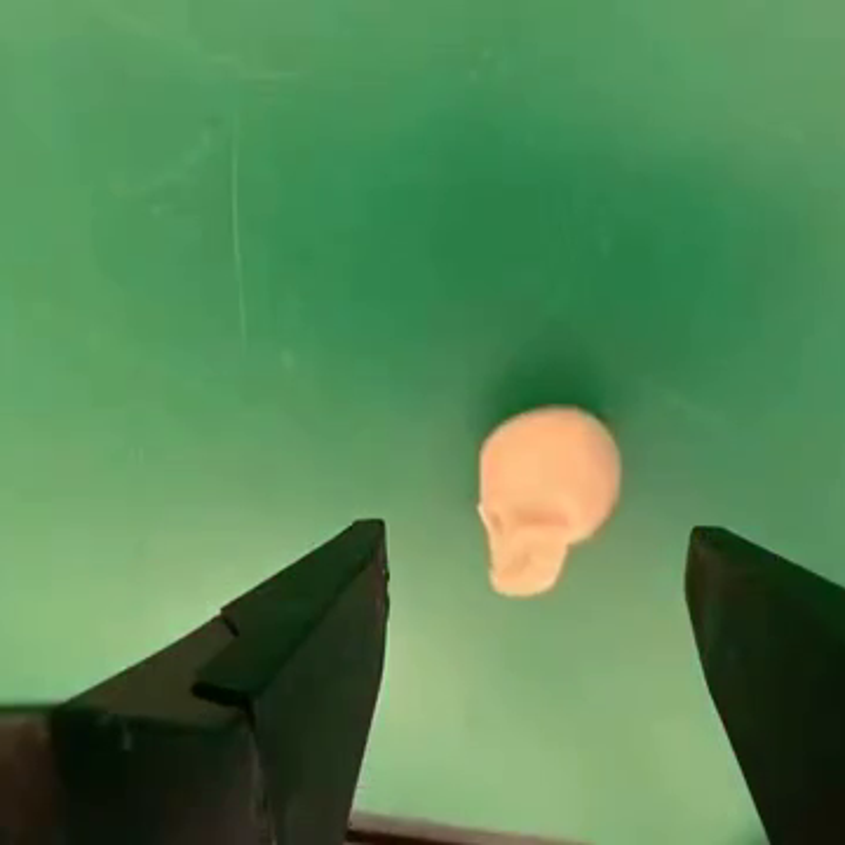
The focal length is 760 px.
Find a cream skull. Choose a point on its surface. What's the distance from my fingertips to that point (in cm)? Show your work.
Where the fingertips would meet: pixel (548, 554), depth ~ 10.9 cm
Cream skull: pixel (548, 496), depth ~ 11.6 cm
Ahead = object depth - fingertip depth = 11.6 - 10.9 = 0.7 cm
Right of the fingertips ~ 0.1 cm
Down from the fingertips ~ -0.8 cm
Distance = sqrt(ahead**2 + right**2 + down**2) = sqrt(0.7**2 + 0.1**2 + (-0.8)**2) = 1.1 cm
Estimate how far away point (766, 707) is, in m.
0.082
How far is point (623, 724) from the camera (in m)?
0.161
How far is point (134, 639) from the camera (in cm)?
15.5
